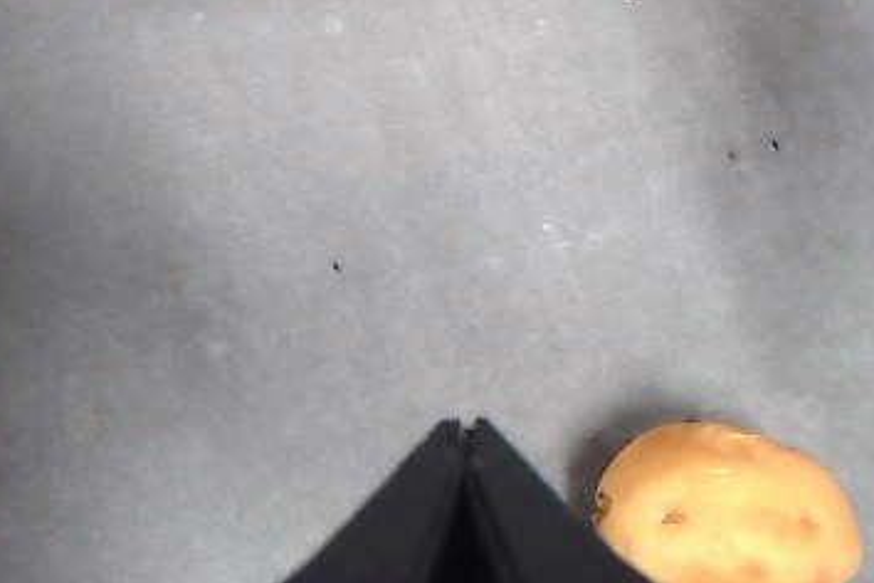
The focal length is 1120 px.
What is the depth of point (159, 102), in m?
0.426
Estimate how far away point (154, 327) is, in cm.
39.4
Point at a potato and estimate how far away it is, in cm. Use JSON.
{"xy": [722, 512], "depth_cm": 38.3}
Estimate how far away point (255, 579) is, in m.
0.375
